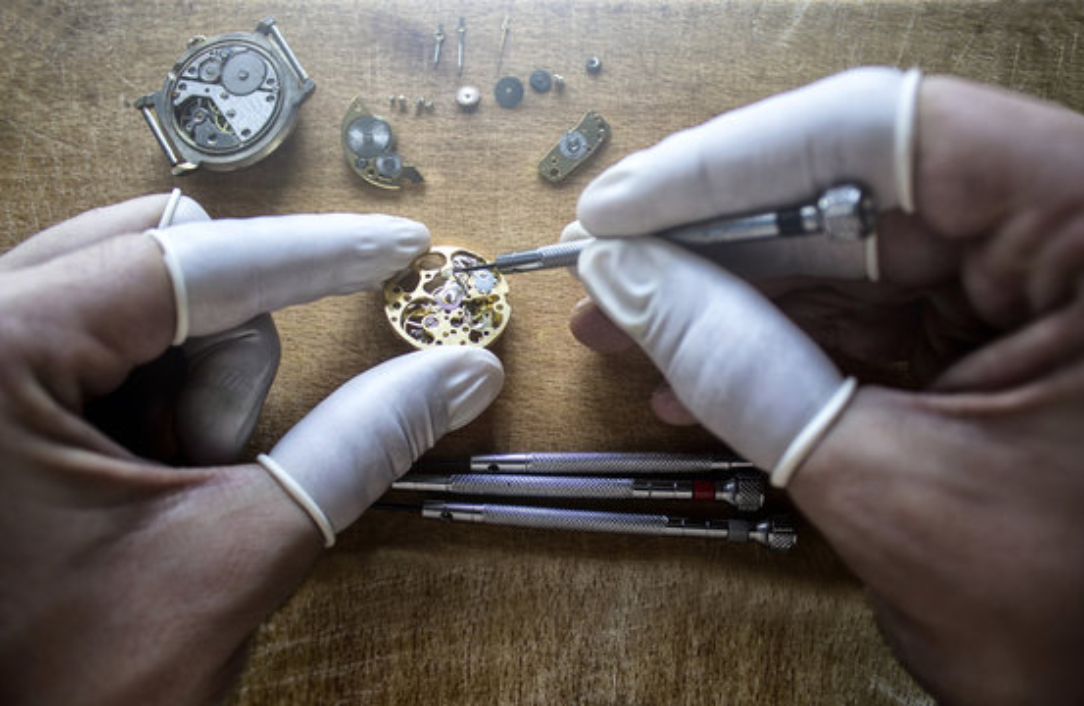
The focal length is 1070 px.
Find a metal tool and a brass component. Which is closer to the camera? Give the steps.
Metal tool: at (728, 228), depth ≈ 20.9 cm
Brass component: at (447, 301), depth ≈ 25.4 cm
Comparison: 20.9 < 25.4
Closer: metal tool
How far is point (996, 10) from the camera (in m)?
0.266
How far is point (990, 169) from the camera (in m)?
0.180
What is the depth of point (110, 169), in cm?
26.8
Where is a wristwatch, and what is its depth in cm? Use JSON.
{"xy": [228, 100], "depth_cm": 26.2}
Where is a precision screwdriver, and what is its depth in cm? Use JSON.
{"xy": [612, 520], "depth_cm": 24.1}
